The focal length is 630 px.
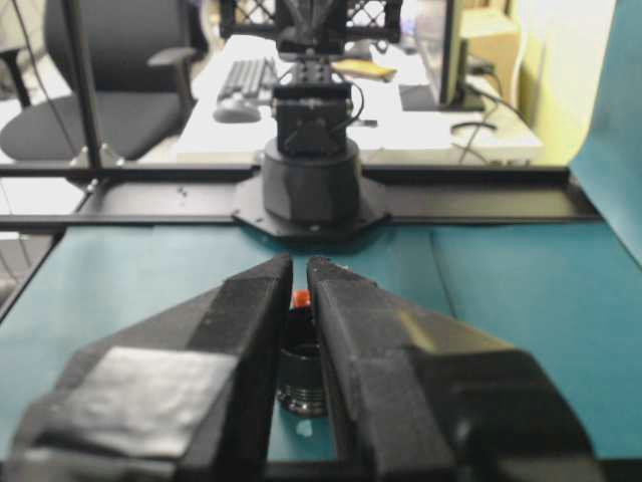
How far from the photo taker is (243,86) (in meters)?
1.403

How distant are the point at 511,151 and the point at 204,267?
0.674m

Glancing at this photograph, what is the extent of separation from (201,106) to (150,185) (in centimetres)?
45.7

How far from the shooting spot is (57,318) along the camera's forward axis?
63.7cm

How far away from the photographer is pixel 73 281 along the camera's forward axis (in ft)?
2.298

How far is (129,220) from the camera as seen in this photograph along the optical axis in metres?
0.824

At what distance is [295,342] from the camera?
1.852 ft

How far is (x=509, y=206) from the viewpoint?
0.893m

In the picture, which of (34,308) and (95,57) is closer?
(34,308)

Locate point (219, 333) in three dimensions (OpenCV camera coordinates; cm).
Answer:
(-1.4, 0.8, 7.5)

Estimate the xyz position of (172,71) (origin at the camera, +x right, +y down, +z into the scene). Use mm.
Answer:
(-525, -646, 2026)

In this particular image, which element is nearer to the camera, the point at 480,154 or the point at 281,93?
the point at 281,93

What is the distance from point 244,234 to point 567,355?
418mm

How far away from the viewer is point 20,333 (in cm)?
61.2

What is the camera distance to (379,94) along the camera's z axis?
143.9 cm

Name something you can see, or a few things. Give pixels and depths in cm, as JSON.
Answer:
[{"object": "cup holder", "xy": [302, 378], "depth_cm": 48.7}]
